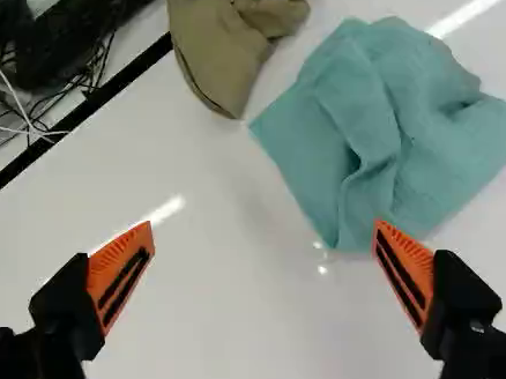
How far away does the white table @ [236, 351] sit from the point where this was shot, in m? 0.314
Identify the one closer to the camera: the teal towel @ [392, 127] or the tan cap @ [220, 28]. teal towel
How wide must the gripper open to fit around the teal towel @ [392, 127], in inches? 8.4
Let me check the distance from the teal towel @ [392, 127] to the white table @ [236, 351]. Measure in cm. 29.8
